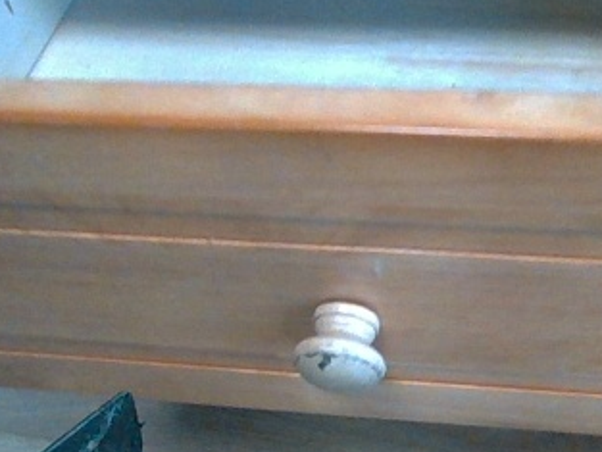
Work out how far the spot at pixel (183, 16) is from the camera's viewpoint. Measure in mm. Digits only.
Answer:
377
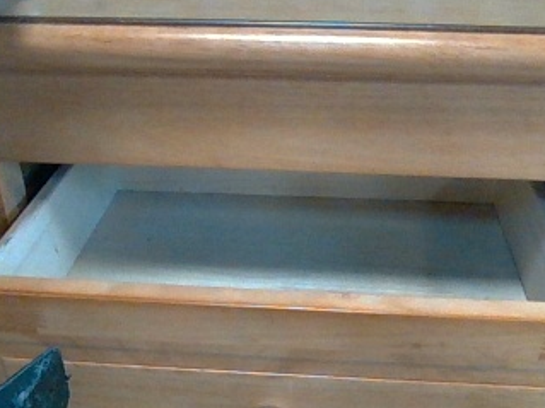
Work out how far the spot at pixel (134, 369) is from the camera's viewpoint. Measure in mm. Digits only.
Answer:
333
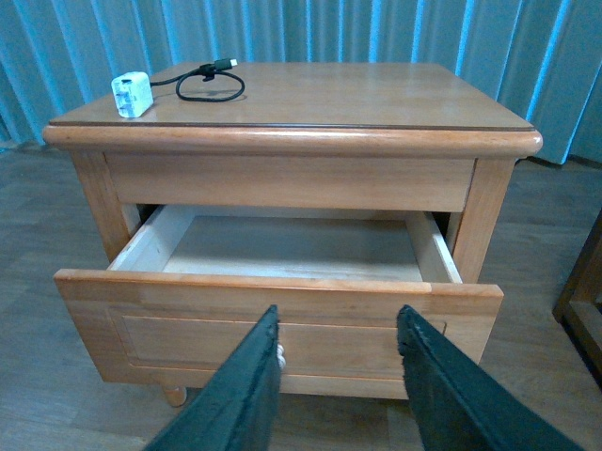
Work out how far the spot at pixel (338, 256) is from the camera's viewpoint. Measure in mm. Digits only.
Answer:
506
